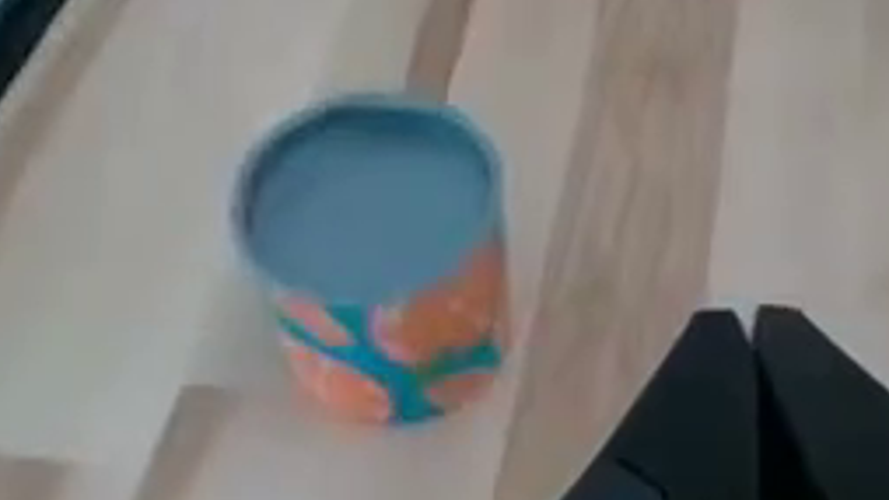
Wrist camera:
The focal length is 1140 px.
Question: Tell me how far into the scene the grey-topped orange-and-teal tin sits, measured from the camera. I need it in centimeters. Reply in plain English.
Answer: Its depth is about 25.7cm.

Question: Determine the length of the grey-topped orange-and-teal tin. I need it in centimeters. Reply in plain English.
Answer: 8.2cm end to end.

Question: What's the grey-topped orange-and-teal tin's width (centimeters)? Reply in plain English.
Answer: About 5.6cm.

